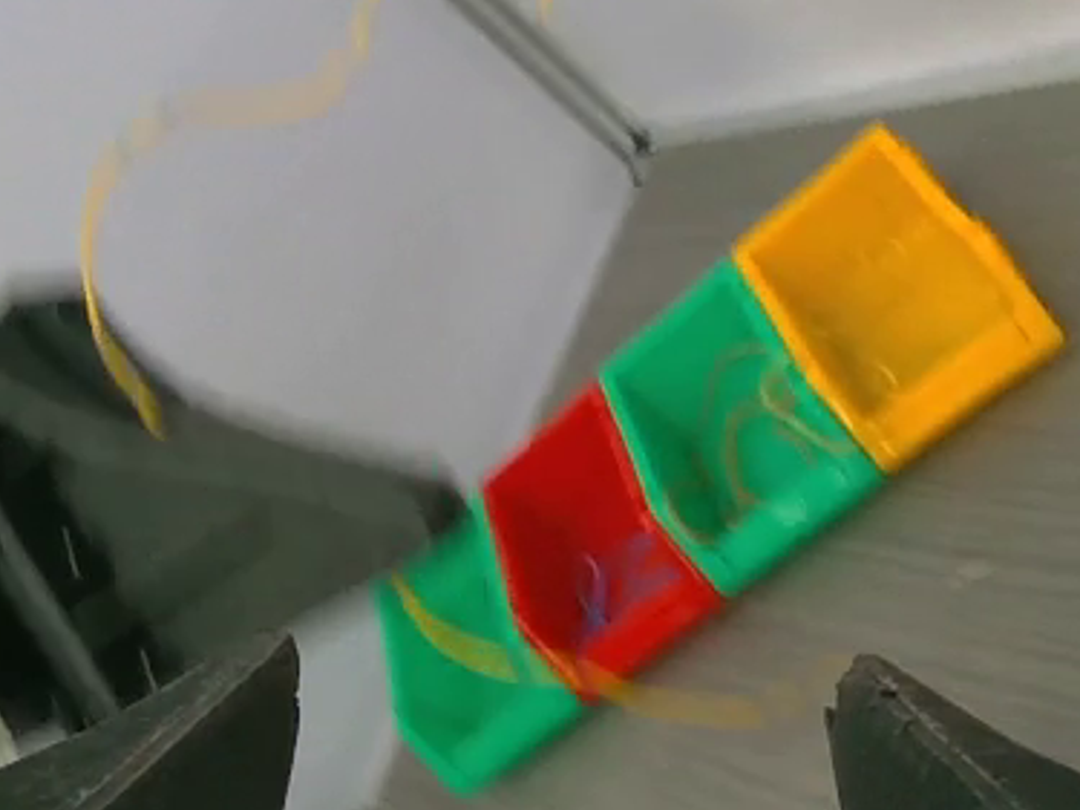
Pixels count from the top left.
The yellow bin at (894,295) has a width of 4.7 inches.
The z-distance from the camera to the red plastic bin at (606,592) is 31.2 inches.
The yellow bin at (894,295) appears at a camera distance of 28.4 inches.
